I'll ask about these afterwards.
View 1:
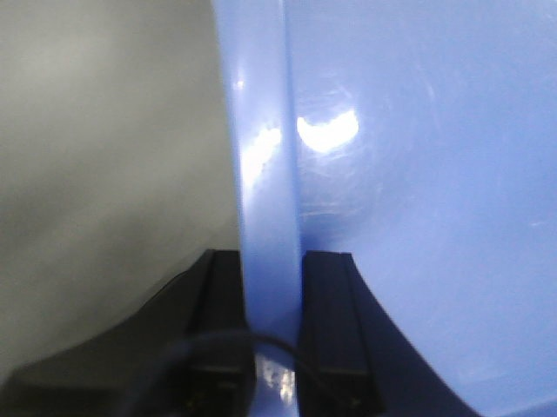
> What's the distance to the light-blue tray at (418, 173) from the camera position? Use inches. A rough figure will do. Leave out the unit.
6
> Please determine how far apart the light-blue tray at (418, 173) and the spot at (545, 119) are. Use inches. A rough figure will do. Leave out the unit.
2
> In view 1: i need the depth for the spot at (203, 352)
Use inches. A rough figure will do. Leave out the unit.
3
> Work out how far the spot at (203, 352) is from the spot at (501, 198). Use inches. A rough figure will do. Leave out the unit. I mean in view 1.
5
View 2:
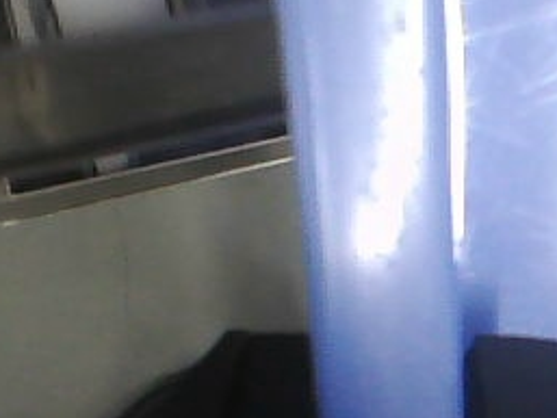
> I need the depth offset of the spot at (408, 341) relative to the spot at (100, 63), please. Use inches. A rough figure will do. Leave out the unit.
-7
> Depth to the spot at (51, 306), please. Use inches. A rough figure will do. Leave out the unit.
41
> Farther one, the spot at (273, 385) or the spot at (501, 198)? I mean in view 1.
spot at (501, 198)
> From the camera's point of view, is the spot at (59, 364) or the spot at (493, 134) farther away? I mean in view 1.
spot at (493, 134)
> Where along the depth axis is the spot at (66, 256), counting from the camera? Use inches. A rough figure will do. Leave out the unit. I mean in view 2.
41
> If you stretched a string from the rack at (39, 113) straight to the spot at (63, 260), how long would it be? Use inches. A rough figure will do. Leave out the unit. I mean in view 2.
32
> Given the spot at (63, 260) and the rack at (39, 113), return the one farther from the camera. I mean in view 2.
spot at (63, 260)
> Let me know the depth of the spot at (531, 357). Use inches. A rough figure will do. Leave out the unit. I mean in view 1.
7
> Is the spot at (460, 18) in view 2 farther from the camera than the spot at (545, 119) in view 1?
no
